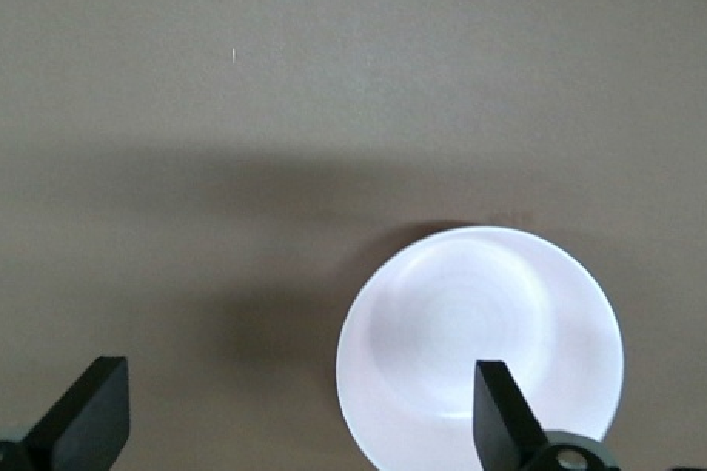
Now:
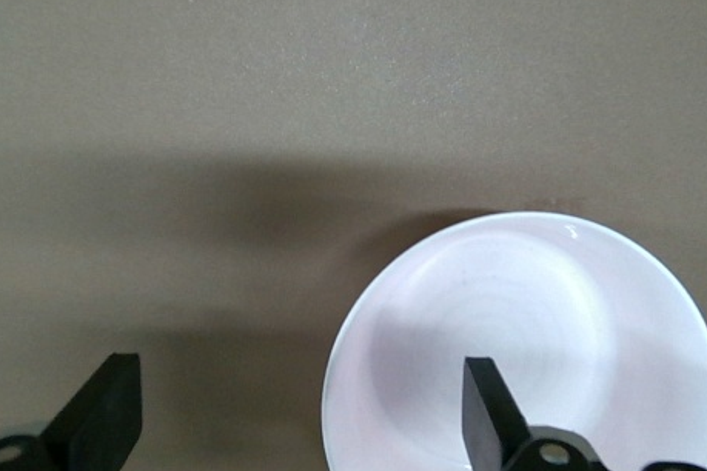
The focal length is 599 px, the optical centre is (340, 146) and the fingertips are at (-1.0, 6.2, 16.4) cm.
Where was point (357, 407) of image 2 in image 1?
[360, 369]
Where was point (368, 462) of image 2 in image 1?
[370, 411]
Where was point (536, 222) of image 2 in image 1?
[495, 232]
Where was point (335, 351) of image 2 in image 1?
[345, 327]
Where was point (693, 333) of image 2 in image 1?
[603, 323]
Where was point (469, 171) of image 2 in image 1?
[447, 190]
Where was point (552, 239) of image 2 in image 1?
[510, 245]
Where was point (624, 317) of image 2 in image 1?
[560, 308]
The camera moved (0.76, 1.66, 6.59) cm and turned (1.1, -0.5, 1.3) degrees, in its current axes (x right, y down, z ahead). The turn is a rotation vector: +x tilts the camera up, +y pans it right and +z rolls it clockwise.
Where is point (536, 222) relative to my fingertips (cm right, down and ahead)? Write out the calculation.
Match in image 1: (495, 232)
Lens distortion: small
Without the rotation = (495, 232) rotated by (-1.1, 0.5, -1.3) degrees = (503, 240)
Disparity in x = 503 - 536 = -33 px
Pixels from centre = 503 - 340 = 163 px
Depth = (focal length * move right - pixels from centre * move ahead) / disparity = (599 * 0.76 - 163 * 6.59) / (-33) = (455.24 - 1074.17) / (-33) = -618.93 / (-33) = 18.8 cm
Right of the camera = (x - centre x) * depth / focal length = (536 - 340) * 18.8 / 599 = 6.2 cm
Down from the camera = (y - centre y) * depth / focal length = (222 - 146) * 18.8 / 599 = 2.4 cm
From the fingertips = (right, down, depth) - fingertips = (6.2, 2.4, 18.8) - (-1.0, 6.2, 16.4) = (7.2, -3.8, 2.4) cm
If I closed now, would that point be between the fingertips? no
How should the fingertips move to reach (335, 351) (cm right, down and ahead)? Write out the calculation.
Match in image 1: (345, 327)
Lens distortion: small
Without the rotation = (345, 327) rotated by (-1.1, 0.5, -1.3) degrees = (355, 339)
Disparity in x = 355 - 335 = 20 px
Pixels from centre = 355 - 340 = 15 px
Depth = (focal length * move right - pixels from centre * move ahead) / disparity = (599 * 0.76 - 15 * 6.59) / 20 = (455.24 - 98.85) / 20 = 356.39 / 20 = 17.8 cm
Right of the camera = (x - centre x) * depth / focal length = (335 - 340) * 17.8 / 599 = -0.1 cm
Down from the camera = (y - centre y) * depth / focal length = (351 - 146) * 17.8 / 599 = 6.1 cm
From the fingertips = (right, down, depth) - fingertips = (-0.1, 6.1, 17.8) - (-1.0, 6.2, 16.4) = (0.9, -0.1, 1.4) cm
If I closed now, would that point be between the fingertips? maybe
